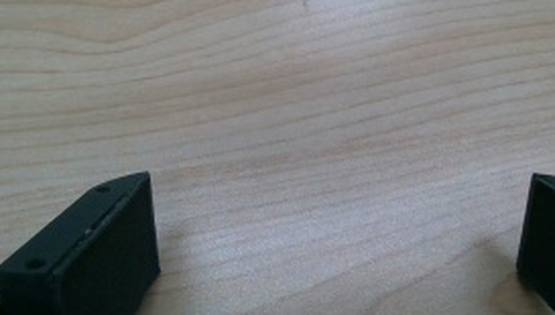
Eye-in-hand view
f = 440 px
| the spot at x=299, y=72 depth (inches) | 5.1 |
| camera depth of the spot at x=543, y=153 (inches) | 4.5 |
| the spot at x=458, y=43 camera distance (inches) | 5.2 |
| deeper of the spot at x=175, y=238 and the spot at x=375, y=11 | spot at x=375, y=11 |
